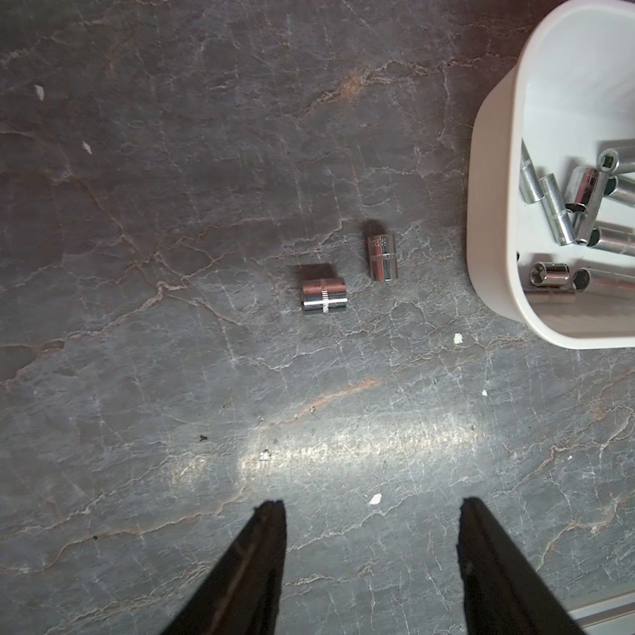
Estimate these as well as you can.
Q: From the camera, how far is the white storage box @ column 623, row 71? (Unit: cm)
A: 23 centimeters.
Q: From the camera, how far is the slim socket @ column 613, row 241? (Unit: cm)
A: 26 centimeters.
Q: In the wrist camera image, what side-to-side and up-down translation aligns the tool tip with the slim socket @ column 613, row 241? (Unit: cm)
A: It needs 17 centimeters to the right and 2 centimeters up.
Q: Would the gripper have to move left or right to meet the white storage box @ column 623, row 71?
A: Should be right.
